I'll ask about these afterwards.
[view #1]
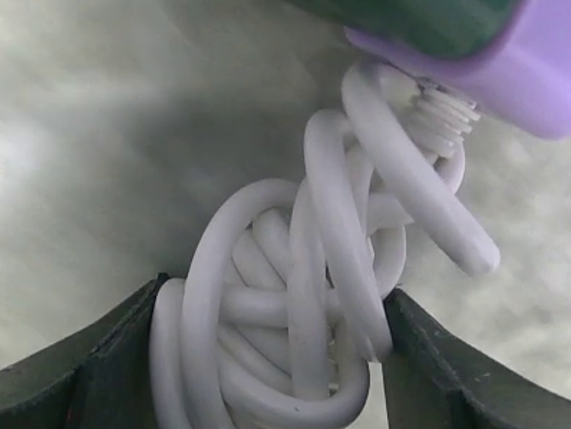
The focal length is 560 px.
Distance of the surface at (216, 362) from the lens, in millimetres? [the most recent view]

about 114 mm

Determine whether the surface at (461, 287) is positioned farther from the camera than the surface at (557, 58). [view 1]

yes

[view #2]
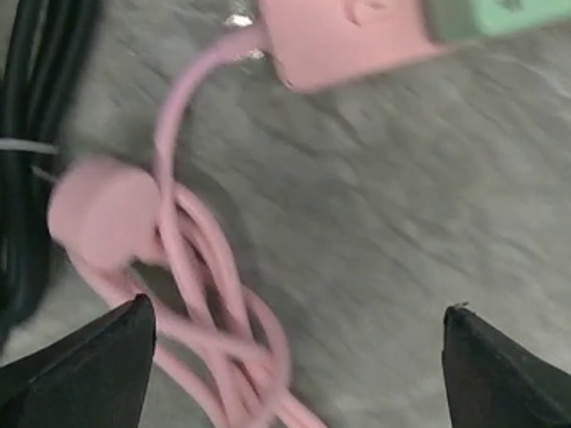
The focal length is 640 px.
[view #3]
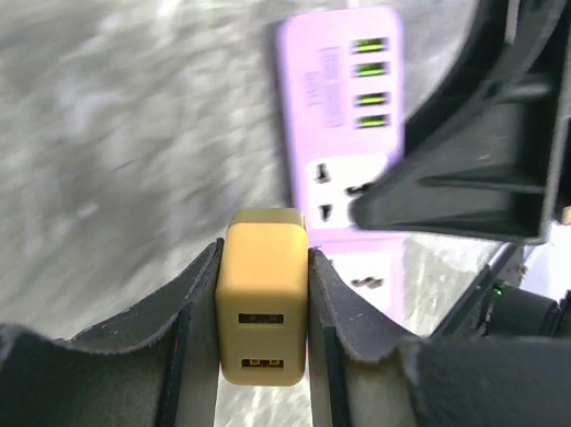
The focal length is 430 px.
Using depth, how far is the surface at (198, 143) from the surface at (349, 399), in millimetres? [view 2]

about 139 mm

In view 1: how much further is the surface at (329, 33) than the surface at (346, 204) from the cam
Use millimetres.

about 23 mm

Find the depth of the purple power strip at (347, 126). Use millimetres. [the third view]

about 187 mm

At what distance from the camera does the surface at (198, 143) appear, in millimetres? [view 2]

about 257 mm

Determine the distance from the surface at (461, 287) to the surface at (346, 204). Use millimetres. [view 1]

about 91 mm

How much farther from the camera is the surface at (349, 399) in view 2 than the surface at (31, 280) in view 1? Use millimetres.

158 mm

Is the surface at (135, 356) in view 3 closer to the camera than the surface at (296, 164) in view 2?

yes

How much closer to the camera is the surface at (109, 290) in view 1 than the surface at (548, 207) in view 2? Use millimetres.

137 mm

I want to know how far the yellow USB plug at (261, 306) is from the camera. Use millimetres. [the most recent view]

about 92 mm

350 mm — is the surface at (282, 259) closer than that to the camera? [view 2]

yes

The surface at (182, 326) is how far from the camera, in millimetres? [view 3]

about 83 mm

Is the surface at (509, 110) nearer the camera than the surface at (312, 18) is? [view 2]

no

